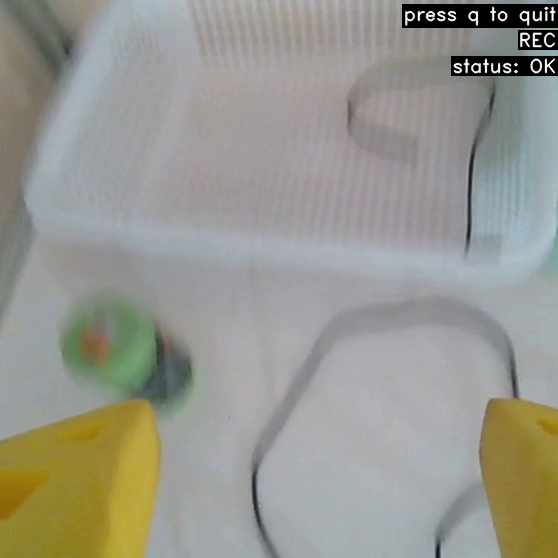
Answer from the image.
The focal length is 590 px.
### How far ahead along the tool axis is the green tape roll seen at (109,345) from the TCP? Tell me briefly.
Estimated 19.7 cm.

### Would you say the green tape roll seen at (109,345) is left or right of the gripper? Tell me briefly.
That's left.

